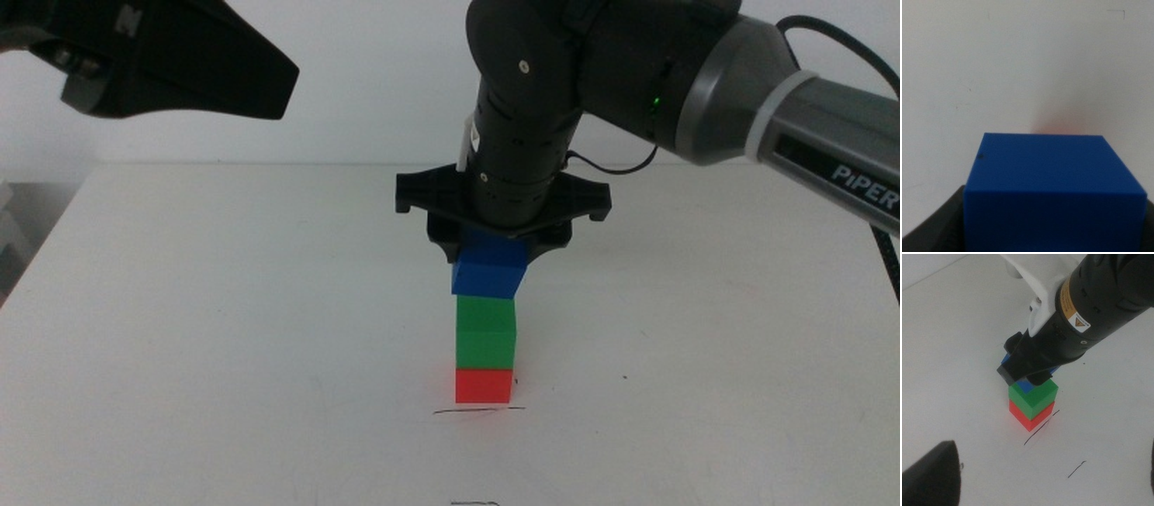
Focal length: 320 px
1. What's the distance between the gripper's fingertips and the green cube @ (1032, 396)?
Roughly 0.289 metres
